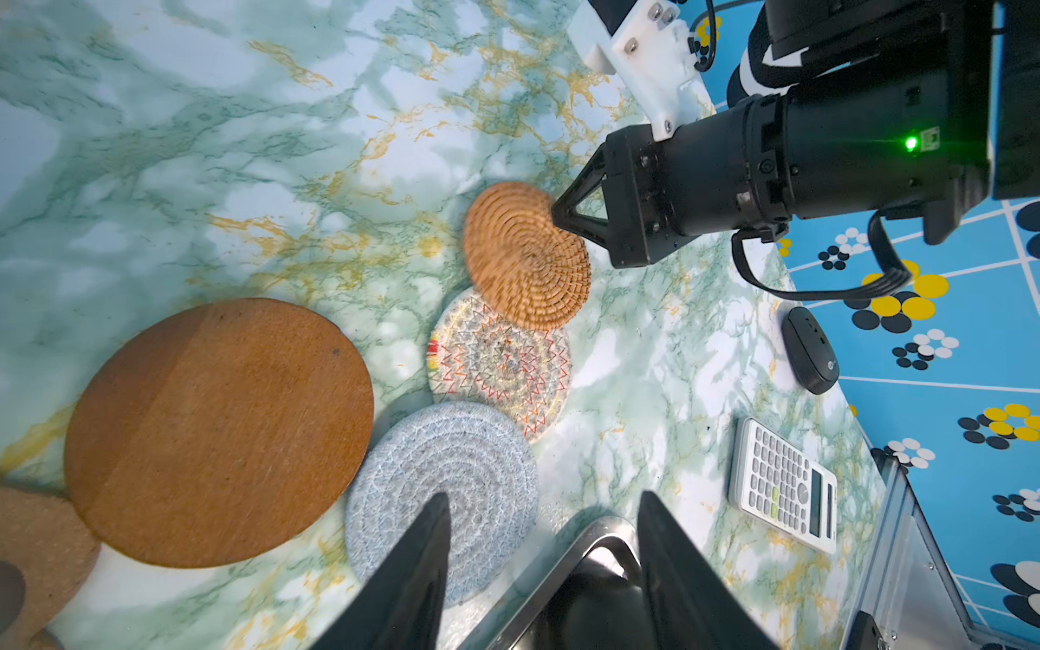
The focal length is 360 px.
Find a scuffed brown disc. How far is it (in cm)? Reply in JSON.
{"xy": [222, 423], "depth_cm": 16.6}
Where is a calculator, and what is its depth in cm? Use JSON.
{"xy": [781, 486], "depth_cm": 35.8}
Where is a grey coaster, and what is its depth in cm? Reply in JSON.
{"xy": [456, 448], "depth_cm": 22.2}
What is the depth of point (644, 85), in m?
0.194
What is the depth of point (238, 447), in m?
0.167
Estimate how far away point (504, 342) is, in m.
0.252
